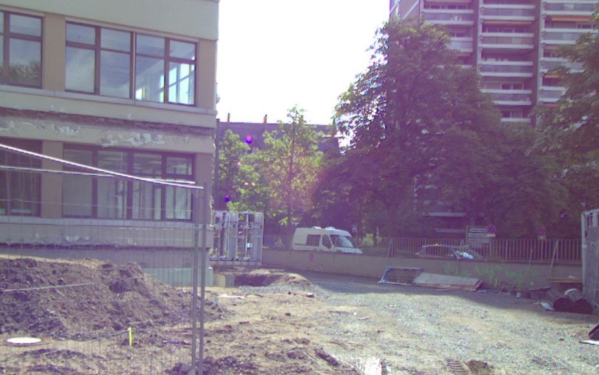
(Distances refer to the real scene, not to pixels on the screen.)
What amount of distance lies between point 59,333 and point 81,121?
14785 millimetres

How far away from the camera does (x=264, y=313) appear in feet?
44.8

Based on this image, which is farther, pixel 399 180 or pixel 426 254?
pixel 399 180

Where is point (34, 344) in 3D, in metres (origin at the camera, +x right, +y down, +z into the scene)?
(-3.50, 1.99, 7.97)

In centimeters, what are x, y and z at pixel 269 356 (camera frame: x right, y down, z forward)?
(-40, 214, 837)

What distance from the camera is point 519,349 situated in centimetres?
1039

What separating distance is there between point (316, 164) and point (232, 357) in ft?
88.4

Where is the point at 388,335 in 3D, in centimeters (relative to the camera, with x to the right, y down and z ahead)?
(151, 248, 1135)

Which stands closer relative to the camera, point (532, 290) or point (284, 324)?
point (284, 324)

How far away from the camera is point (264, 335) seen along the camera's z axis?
1006 cm

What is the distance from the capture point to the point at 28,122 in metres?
21.0

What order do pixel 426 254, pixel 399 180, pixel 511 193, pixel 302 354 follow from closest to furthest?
pixel 302 354 → pixel 426 254 → pixel 399 180 → pixel 511 193

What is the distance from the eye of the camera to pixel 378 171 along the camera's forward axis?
32.7 metres

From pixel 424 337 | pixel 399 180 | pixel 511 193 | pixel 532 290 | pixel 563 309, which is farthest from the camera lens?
pixel 511 193

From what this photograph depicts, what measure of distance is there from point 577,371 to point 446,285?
16.7 m

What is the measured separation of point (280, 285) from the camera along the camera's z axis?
20.9 metres

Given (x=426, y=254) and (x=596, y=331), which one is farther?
(x=426, y=254)

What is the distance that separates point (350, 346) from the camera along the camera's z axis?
32.1 ft

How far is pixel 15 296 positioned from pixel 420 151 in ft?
85.8

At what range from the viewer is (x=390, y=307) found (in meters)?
16.2

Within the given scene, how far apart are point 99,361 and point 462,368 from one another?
15.0 ft

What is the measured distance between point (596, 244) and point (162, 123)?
1443cm

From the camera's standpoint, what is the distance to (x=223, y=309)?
1331cm
